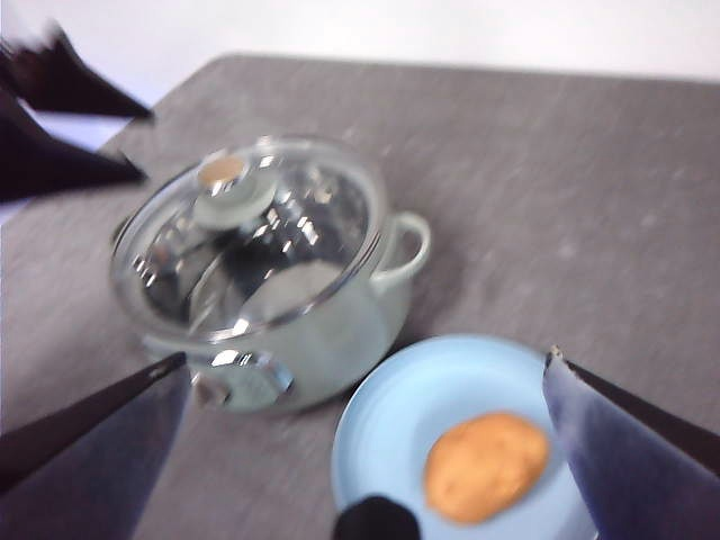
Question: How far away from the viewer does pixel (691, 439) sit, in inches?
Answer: 2.7 in

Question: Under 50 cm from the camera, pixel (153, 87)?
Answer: no

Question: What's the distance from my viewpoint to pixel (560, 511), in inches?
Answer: 3.1 in

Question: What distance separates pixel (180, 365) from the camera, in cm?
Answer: 9.8 cm

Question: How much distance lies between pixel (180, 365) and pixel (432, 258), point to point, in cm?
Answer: 45.8 cm

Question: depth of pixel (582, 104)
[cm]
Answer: 66.0 cm

